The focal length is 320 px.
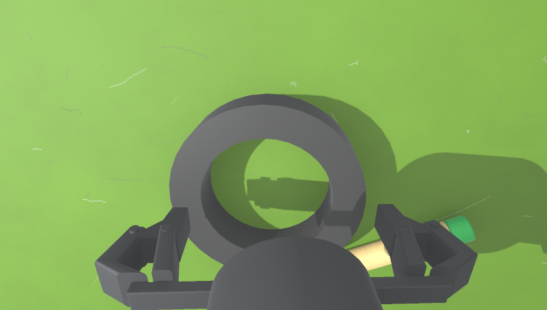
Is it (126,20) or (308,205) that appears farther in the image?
(308,205)

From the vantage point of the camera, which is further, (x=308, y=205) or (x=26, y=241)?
(x=26, y=241)

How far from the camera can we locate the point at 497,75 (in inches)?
6.70

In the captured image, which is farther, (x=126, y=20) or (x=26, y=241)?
(x=26, y=241)

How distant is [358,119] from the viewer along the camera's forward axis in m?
0.18

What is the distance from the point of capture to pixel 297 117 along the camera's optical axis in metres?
0.16

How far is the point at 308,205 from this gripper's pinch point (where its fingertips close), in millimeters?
39

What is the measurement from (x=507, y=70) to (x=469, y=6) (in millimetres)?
40

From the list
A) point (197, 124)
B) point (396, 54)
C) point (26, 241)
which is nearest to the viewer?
point (396, 54)

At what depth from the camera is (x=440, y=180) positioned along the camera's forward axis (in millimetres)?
197

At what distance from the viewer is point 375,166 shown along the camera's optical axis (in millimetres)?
196

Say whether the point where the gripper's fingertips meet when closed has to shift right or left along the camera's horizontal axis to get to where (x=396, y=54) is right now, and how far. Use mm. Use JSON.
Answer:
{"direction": "right", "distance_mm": 60}

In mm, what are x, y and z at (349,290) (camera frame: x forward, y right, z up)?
(95, 23, -41)

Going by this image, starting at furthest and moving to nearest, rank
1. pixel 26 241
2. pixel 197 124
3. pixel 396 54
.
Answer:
pixel 26 241 → pixel 197 124 → pixel 396 54

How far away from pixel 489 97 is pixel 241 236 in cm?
16.5

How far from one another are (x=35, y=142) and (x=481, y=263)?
12.11 inches

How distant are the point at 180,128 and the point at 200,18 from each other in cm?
6.4

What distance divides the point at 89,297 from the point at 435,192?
273 mm

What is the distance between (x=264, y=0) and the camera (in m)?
0.16

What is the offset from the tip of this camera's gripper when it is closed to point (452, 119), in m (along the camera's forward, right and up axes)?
(0.005, 0.096, 0.054)

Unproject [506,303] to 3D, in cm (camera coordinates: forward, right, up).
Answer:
(23.3, 17.0, -10.8)

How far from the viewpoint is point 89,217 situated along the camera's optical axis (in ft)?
0.74

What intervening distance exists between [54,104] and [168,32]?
86 millimetres

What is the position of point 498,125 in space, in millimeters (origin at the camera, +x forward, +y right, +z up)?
(181, 128, 17)

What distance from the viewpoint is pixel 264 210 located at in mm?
214

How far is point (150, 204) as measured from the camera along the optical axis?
21.7 cm

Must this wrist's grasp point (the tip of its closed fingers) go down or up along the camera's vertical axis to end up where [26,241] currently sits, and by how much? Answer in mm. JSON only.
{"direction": "down", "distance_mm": 30}
